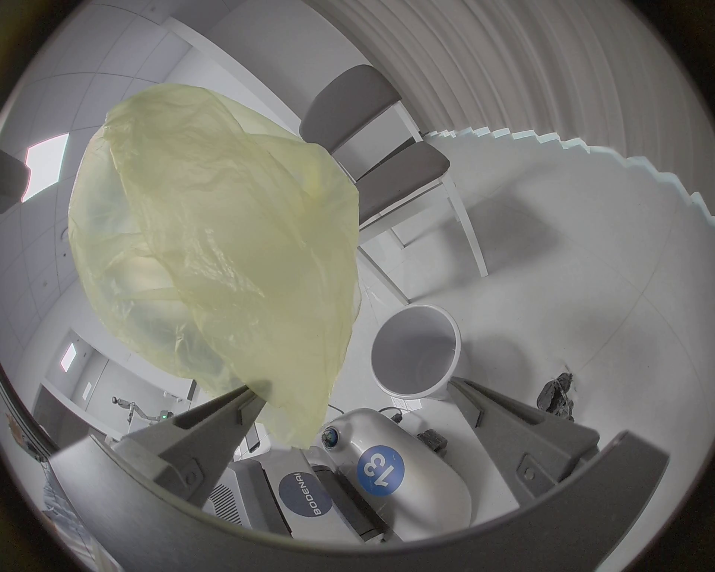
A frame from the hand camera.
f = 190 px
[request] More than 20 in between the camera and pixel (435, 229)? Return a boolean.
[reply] true
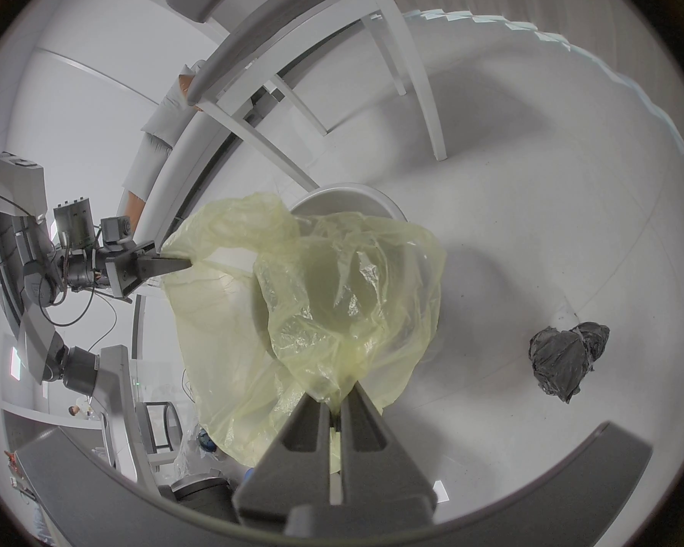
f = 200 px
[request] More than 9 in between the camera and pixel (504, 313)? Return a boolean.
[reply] true
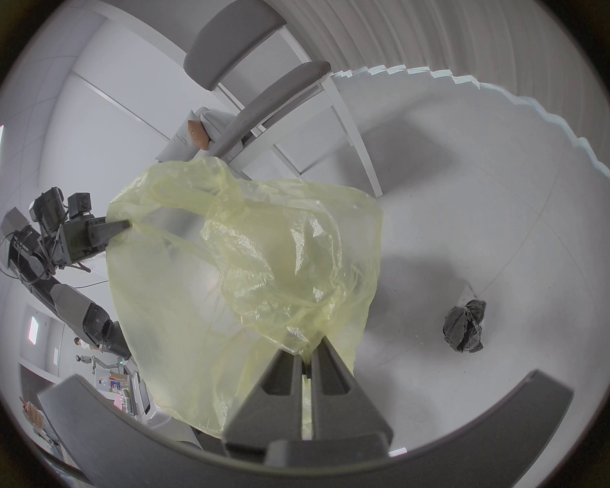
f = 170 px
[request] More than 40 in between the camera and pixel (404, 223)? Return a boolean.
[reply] false
